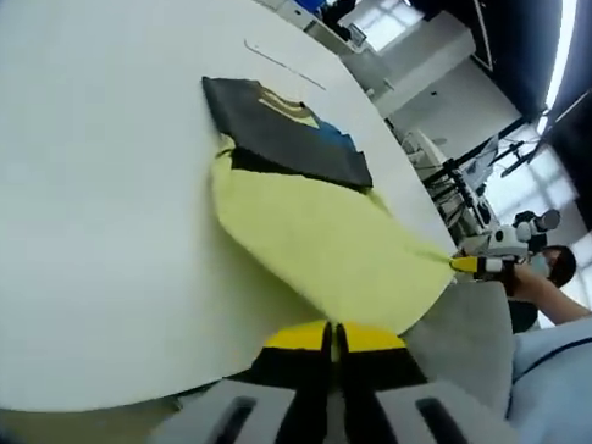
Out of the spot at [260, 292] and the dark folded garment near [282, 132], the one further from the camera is the dark folded garment near [282, 132].
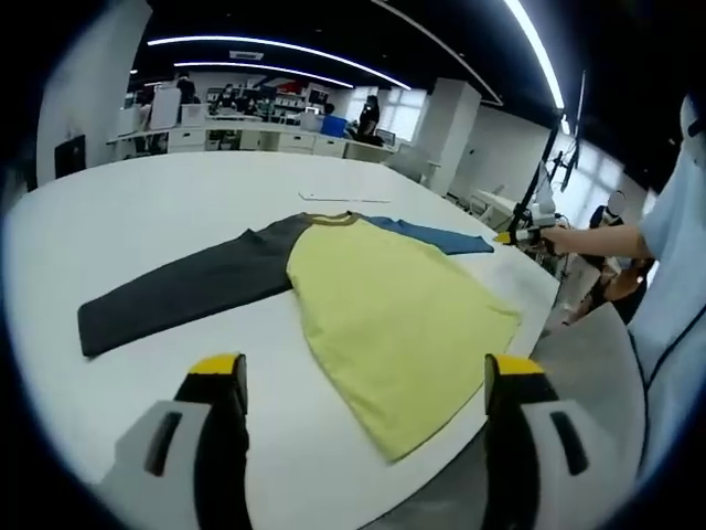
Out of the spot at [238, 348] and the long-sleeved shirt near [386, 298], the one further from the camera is the long-sleeved shirt near [386, 298].
